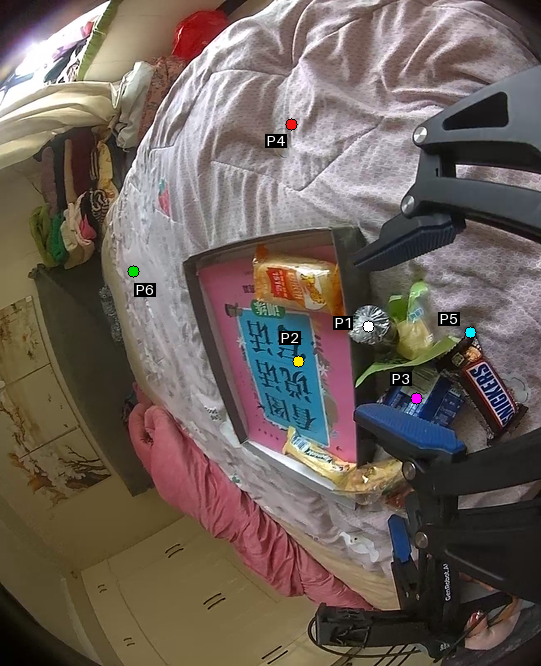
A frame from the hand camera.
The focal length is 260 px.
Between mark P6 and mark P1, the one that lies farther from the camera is mark P6.
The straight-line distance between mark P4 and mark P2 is 9.1 inches.
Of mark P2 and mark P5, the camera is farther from mark P2.
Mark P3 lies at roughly 6.4 inches from the camera.
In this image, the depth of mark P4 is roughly 6.5 inches.
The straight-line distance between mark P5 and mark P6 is 32.2 inches.
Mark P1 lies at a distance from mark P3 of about 2.6 inches.
